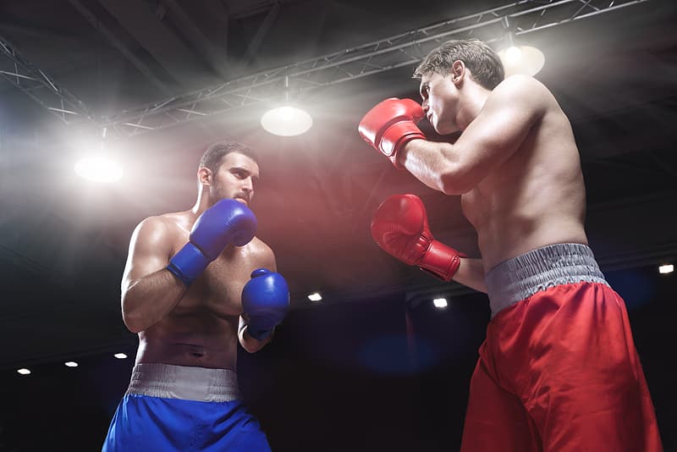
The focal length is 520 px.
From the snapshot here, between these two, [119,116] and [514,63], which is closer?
[514,63]

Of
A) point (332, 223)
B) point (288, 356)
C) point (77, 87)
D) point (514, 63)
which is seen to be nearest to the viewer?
point (514, 63)

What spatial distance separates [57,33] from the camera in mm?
4051

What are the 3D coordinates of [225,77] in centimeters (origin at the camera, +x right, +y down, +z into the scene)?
(-91, -119, 419)

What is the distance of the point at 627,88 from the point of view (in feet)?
12.9

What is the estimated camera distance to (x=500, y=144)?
4.32 ft

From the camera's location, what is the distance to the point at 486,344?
142 cm

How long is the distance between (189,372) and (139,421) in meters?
0.20

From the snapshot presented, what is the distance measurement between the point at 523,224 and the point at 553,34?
7.67ft

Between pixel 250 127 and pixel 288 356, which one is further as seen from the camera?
pixel 288 356

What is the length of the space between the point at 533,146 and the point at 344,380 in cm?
552

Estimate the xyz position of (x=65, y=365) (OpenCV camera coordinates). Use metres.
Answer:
(-4.21, 2.15, 8.07)

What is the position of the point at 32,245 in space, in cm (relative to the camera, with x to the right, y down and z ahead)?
(-346, 22, 591)

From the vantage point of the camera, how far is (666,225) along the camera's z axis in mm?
5062

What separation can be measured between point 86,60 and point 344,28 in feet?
7.15

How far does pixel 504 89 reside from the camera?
1.41 meters

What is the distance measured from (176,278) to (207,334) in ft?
0.97

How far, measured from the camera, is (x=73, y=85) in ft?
14.8

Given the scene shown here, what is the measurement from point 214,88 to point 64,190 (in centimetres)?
217

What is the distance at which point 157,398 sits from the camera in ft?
5.51

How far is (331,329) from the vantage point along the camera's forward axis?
22.3 feet

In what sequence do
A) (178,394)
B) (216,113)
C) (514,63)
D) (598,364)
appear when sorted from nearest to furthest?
(598,364), (178,394), (514,63), (216,113)
